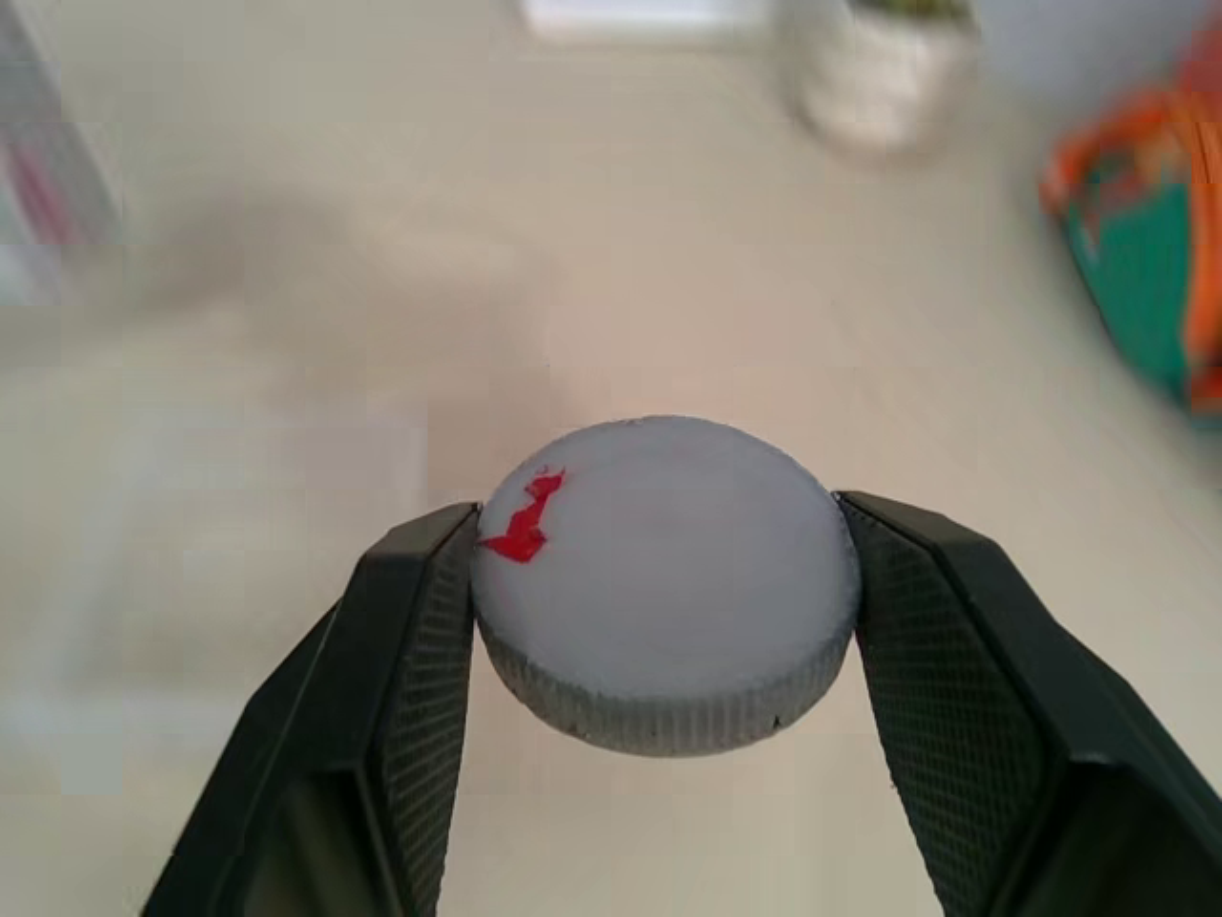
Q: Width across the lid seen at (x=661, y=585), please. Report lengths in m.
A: 0.046 meters
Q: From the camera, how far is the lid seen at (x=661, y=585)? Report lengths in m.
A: 0.087 meters
